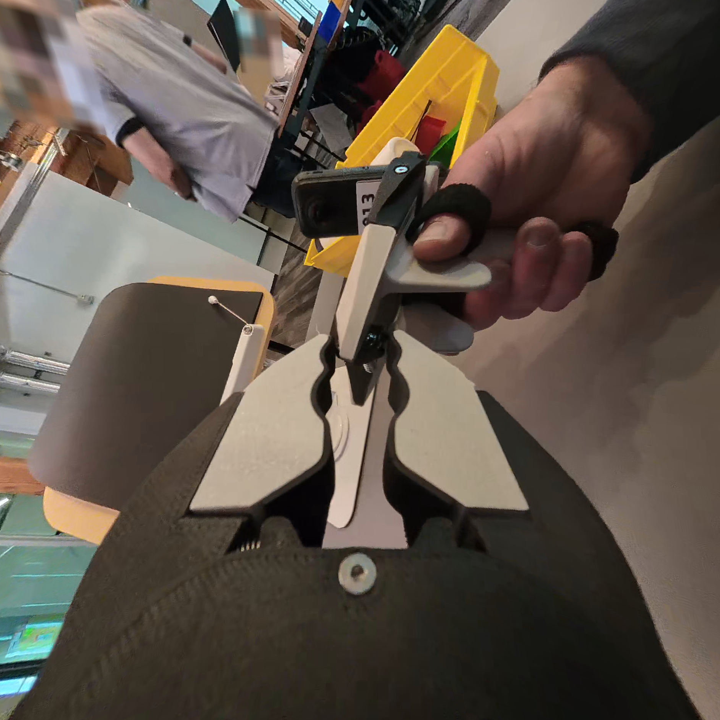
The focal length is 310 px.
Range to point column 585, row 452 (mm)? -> About 196 mm.
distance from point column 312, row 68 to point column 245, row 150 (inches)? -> About 58.8 in.
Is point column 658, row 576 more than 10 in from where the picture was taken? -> No.
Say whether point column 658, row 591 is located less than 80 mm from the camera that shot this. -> No.
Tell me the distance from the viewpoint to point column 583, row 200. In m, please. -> About 0.166 m.
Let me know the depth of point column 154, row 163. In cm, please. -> About 119.1 cm.
